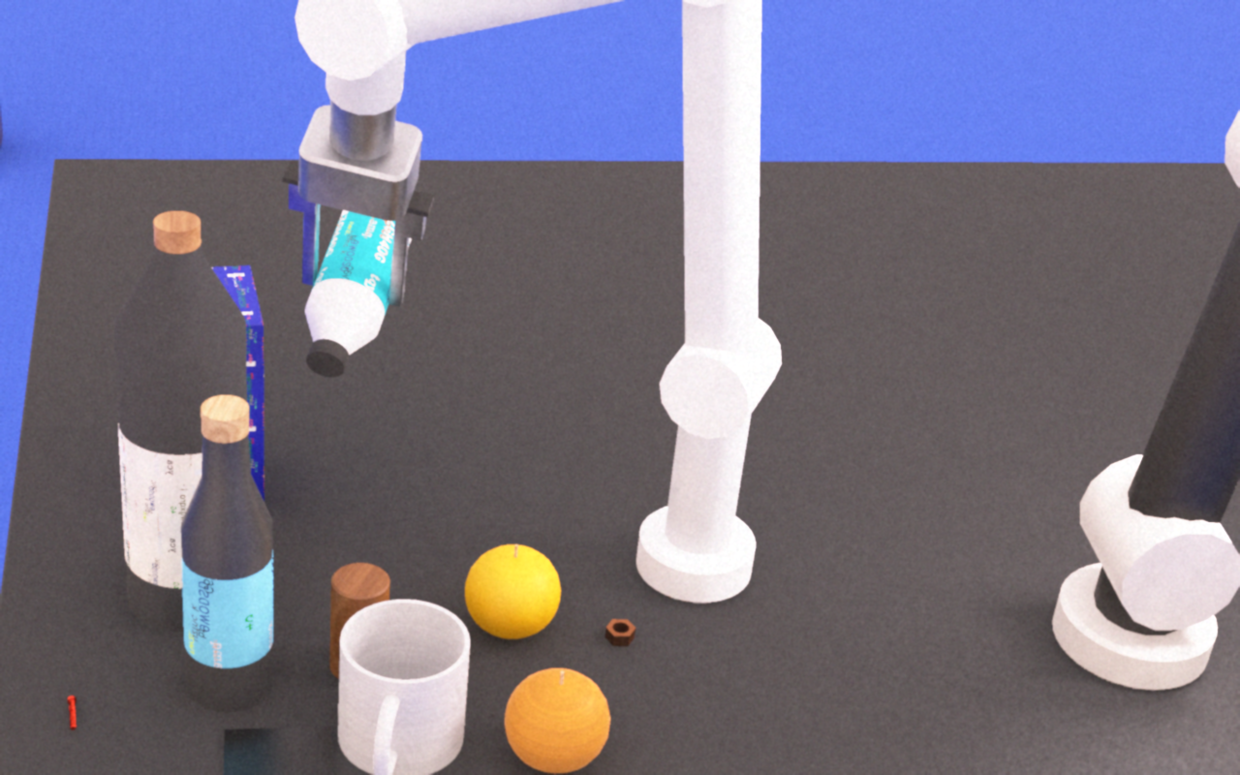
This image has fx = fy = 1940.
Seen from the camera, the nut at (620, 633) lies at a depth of 4.7 feet.
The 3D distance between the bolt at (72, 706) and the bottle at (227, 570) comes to 0.5 feet.
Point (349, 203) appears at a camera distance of 4.6 feet.
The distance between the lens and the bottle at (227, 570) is 4.2 feet.
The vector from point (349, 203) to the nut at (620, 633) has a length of 1.2 feet.
